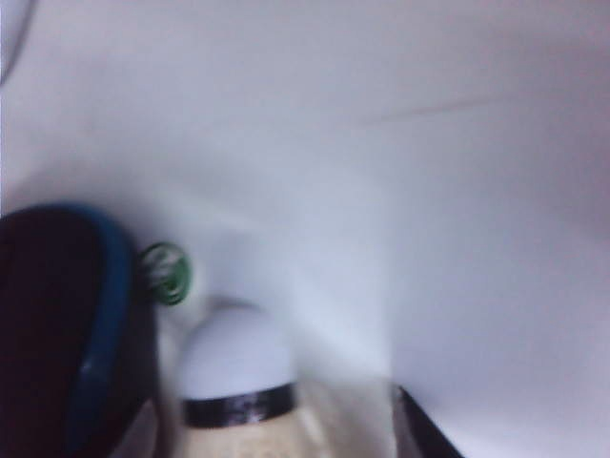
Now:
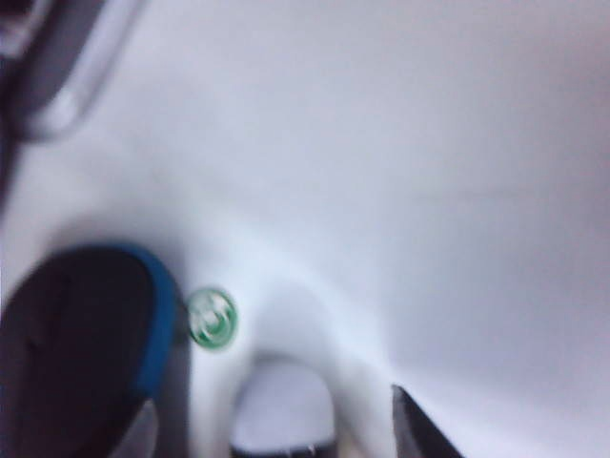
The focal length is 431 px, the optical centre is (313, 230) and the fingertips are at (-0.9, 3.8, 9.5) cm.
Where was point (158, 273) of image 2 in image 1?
[109, 233]
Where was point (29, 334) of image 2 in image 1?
out of view
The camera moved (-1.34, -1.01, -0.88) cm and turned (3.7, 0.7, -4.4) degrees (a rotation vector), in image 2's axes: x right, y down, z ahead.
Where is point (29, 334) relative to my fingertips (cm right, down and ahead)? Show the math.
Match in image 1: out of view, so can't triangulate
Estimated depth ≈ 11.2 cm
Right of the camera = (x − centre x) × depth ÷ focal length = (29 − 313) × 11.2 ÷ 431 = -7.4 cm
Down from the camera = (y − centre y) × depth ÷ focal length = (334 − 230) × 11.2 ÷ 431 = 2.7 cm
From the fingertips = (right, down, depth) − fingertips = (-7.4, 2.7, 11.2) − (-0.9, 3.8, 9.5) = (-6.5, -1.1, 1.7) cm
Between the fingers? no
